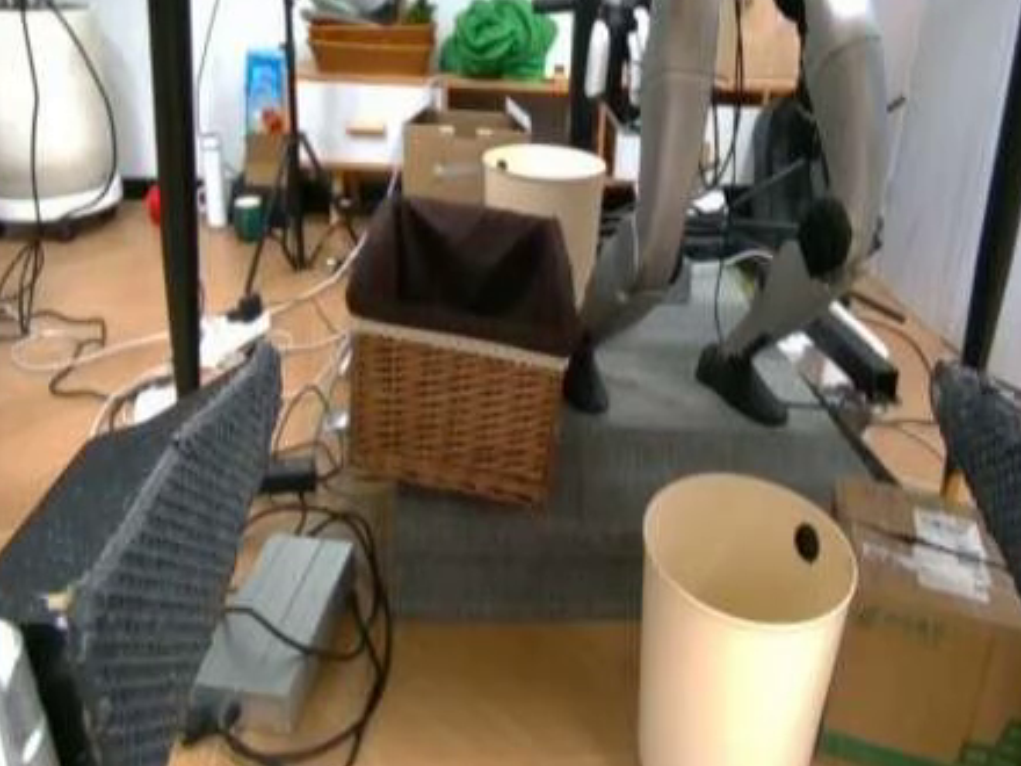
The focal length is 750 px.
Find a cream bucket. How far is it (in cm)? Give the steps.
Location: (746, 651)
Edges: (641, 658), (834, 664)
Span in pixels = sqrt((834 - 641)**2 + (664 - 658)**2) = 193 px
Real span ~ 19.6 cm
Depth = focal length * real span / span in pixels = 750 * 19.6 / 193 = 76.2 cm
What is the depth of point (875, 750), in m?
0.893
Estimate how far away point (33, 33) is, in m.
2.105
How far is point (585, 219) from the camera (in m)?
1.474
